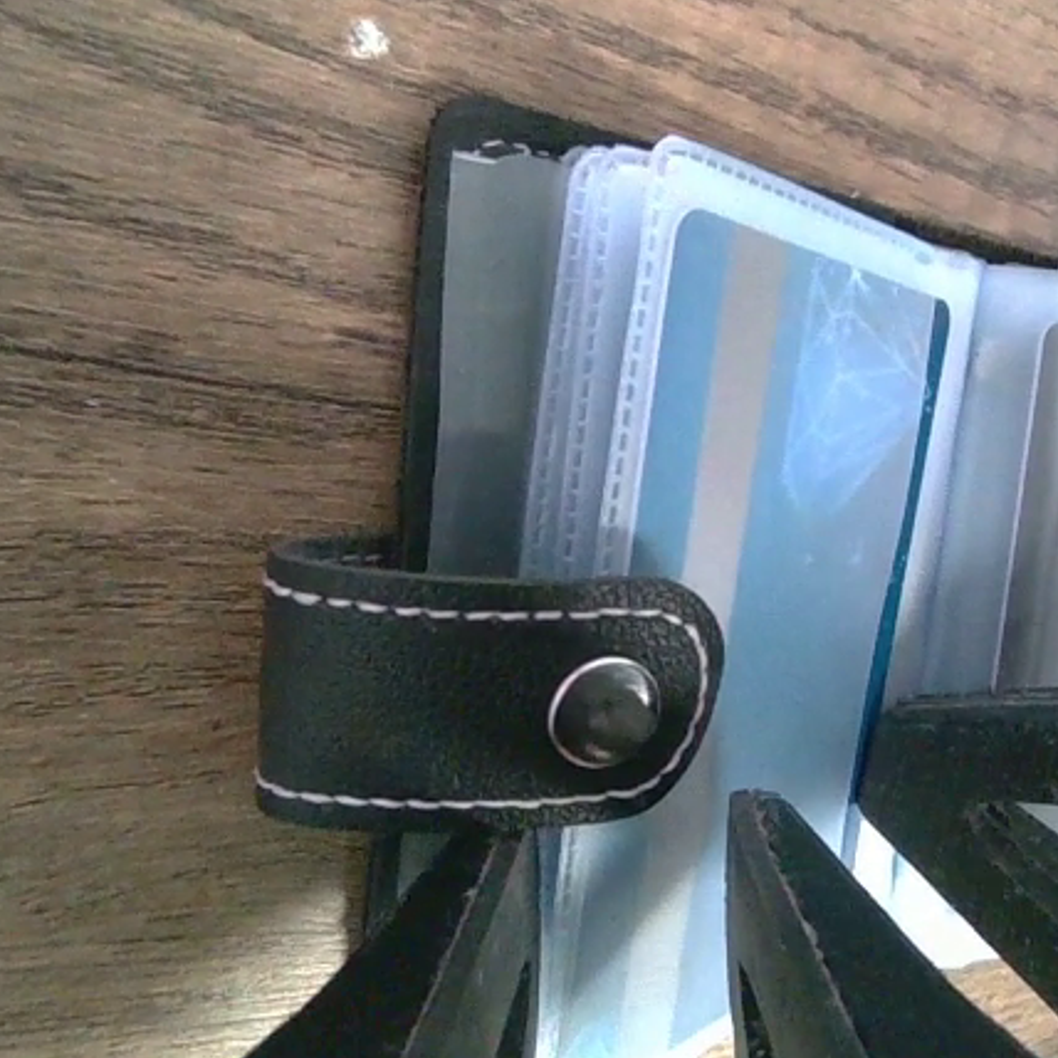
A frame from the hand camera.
After the wrist spins the camera half a turn around its viewing axis, where would the snap strap located at 428,700 be relative to the blue credit card located at 797,359: right or left?
right
Copying the photo's arrangement of the snap strap located at 428,700 and the blue credit card located at 797,359 onto a shelf, which side would the snap strap located at 428,700 occupy, right or left?
left
A horizontal line sweeps down the photo from the top edge. Which of the snap strap located at 428,700 or the blue credit card located at 797,359 does it touch first?
the blue credit card
